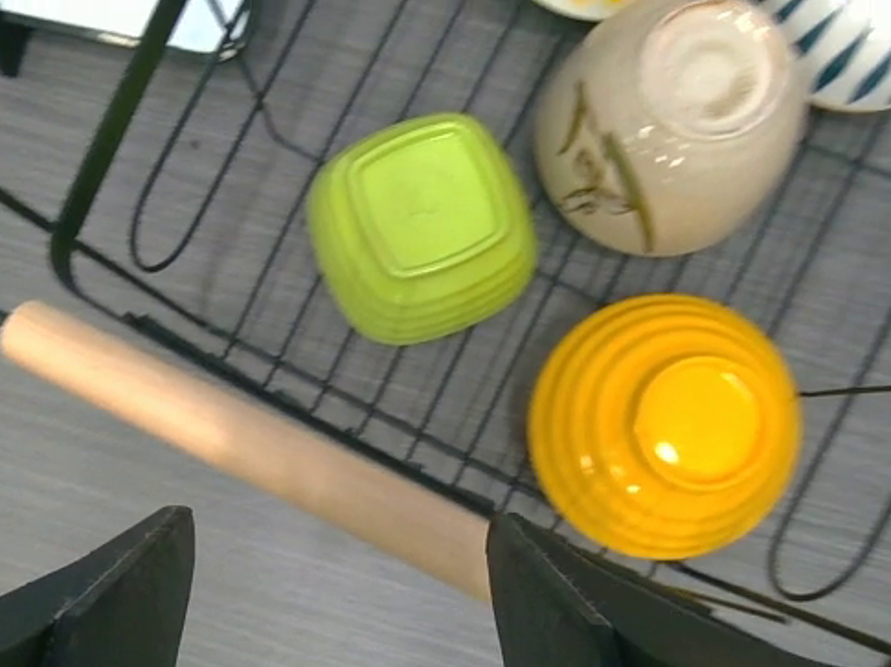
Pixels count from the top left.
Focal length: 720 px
Operator: Let me know whether the orange-yellow ribbed bowl at pixel <664, 421> exceeds 2 inches in width.
A: No B: Yes
Robot: B
Operator: How wide should I open the fingers to get around the lime-green bowl at pixel <417, 214>?
A: 6.1 inches B: 3.7 inches
Robot: B
Operator: What's the distance from my viewpoint to the blue-striped white bowl at pixel <868, 48>?
A: 1.3 inches B: 12.3 inches C: 5.8 inches D: 2.8 inches
Robot: B
Operator: What depth would a depth sensor at the camera report for the lime-green bowl at pixel <417, 214>?
A: 25.1 inches B: 17.4 inches C: 12.1 inches
Robot: C
